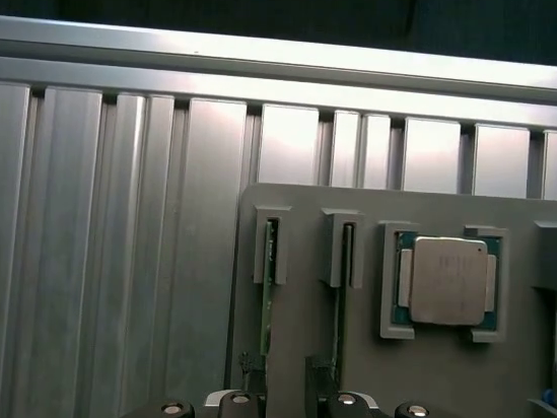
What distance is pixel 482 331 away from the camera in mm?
202

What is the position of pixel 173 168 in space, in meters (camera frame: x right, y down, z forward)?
(-0.057, -0.022, 0.217)

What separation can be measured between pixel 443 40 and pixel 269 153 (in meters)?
1.107

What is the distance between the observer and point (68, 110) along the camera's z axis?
0.214 metres

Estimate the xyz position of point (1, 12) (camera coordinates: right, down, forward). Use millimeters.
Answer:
(-738, -523, 1040)

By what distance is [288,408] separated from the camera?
20.5 centimetres

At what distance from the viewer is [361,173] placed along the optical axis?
0.222 m

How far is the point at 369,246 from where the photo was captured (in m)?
0.211

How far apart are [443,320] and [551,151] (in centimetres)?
11.7

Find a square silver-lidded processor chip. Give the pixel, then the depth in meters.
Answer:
(446, 279), 0.199 meters

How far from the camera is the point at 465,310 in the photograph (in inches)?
7.82

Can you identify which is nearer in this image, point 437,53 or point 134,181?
point 134,181

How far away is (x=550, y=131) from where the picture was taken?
22.9 cm

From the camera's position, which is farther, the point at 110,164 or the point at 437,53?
the point at 437,53

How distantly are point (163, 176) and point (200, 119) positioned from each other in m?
0.037

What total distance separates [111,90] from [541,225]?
24.4 centimetres

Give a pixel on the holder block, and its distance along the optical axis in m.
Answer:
(296, 202), 0.212 m

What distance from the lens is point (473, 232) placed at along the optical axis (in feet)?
0.680
